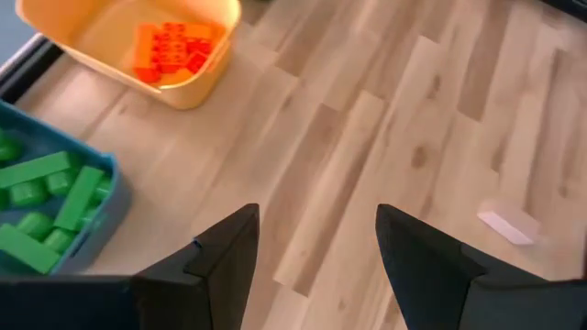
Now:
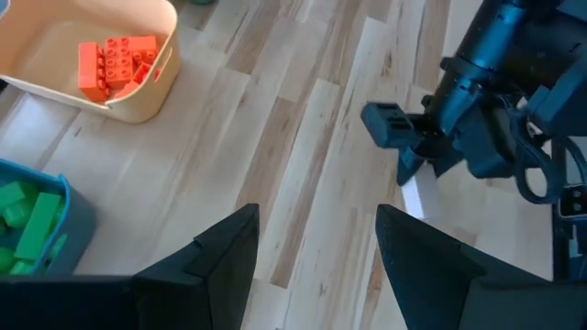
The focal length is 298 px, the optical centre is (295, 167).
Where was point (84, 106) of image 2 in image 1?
[137, 86]
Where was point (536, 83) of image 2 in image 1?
moved
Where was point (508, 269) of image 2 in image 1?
on the gripper
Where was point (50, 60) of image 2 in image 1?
[107, 36]
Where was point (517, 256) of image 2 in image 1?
hidden
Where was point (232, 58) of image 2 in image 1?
[282, 57]
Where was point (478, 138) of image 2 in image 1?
moved
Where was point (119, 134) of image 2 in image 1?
[163, 118]
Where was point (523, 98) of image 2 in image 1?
moved
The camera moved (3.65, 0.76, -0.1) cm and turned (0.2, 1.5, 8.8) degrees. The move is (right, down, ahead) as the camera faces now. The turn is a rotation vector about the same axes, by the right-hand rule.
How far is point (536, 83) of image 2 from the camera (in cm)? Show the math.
Match in image 1: it moved, so can't triangulate
Estimated depth ≈ 23.2 cm
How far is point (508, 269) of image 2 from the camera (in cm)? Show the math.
Match in image 1: it moves with the camera, so can't triangulate
Estimated depth ≈ 6.3 cm
